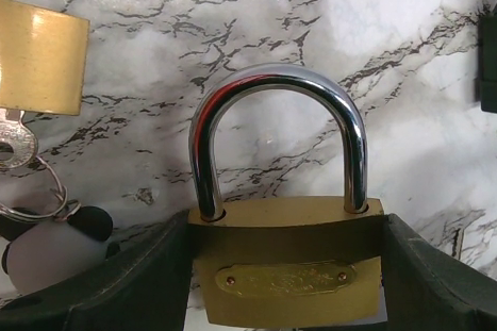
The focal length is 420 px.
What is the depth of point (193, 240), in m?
0.137
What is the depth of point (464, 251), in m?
0.266
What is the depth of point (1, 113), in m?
0.107
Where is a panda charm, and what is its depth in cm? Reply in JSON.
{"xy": [49, 251], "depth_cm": 11.1}
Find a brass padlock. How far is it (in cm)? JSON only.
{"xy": [283, 262], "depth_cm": 14.0}
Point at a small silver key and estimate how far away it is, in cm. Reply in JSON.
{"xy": [1, 128], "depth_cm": 10.7}
